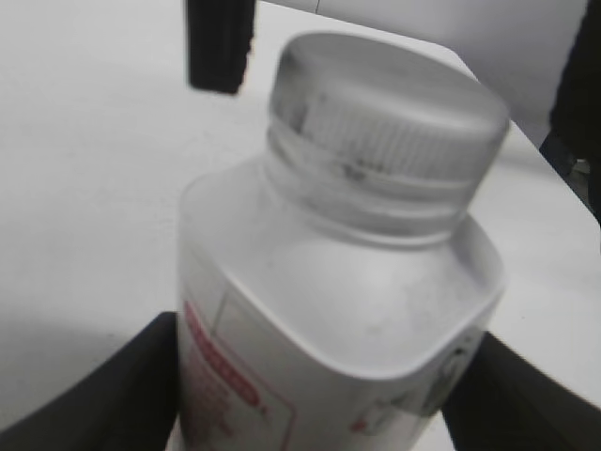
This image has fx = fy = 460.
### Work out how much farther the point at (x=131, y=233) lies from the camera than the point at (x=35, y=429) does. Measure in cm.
About 13.8cm

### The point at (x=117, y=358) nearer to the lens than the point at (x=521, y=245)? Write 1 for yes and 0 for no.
1

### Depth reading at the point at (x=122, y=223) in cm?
About 21.3cm

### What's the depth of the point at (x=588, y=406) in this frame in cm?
About 7.8cm

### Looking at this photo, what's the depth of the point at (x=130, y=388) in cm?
About 8.7cm

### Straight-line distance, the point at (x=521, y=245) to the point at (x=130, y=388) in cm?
About 25.3cm

